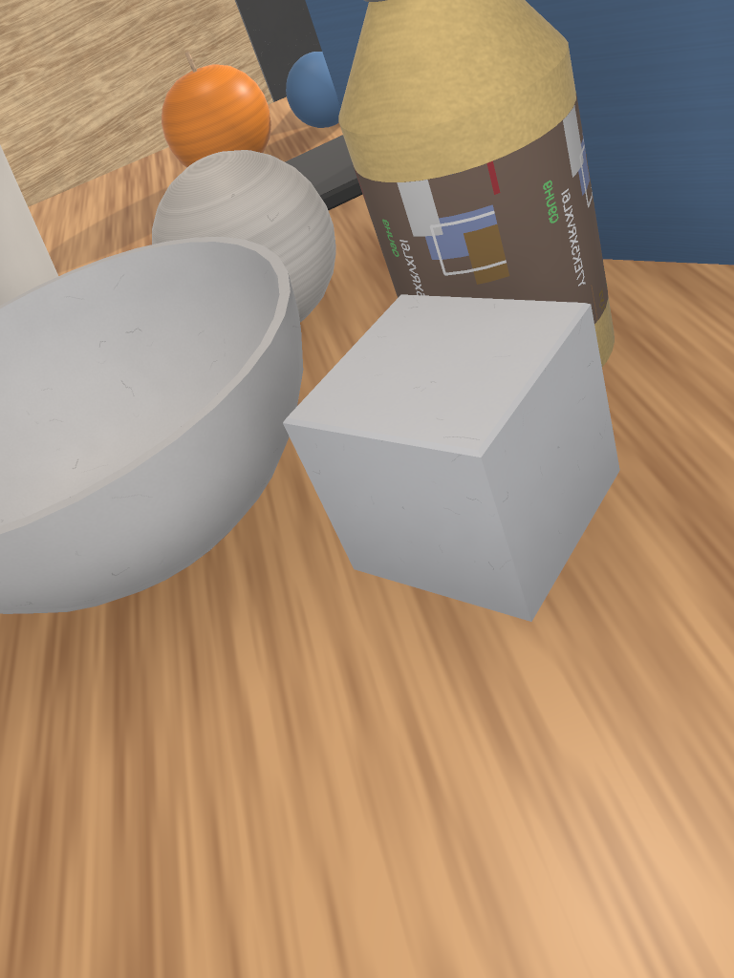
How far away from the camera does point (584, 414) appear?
0.19 metres

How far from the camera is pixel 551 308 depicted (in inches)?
7.29

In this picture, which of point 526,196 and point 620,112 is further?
point 620,112

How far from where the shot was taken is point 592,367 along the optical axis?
0.621ft

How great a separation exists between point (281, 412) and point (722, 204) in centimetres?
14.9

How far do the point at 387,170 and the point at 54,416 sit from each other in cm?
14.8

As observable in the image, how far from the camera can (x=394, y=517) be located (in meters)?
0.19

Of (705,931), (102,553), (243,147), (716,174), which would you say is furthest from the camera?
(243,147)

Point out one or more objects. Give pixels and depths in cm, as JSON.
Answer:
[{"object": "bowl", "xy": [124, 393], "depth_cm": 29.4}]

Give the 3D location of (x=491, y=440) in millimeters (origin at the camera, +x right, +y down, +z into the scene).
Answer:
(23, -9, 160)

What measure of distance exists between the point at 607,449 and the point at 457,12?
0.10 metres

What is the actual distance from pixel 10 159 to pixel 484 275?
11.475ft

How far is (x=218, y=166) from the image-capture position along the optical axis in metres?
0.29

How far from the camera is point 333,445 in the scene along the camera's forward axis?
0.18 m

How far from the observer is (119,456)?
28.8 centimetres

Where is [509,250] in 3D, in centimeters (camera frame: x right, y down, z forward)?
(3.6, -6.0, 21.3)

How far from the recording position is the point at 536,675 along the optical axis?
0.18 m

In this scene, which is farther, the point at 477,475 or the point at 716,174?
the point at 716,174
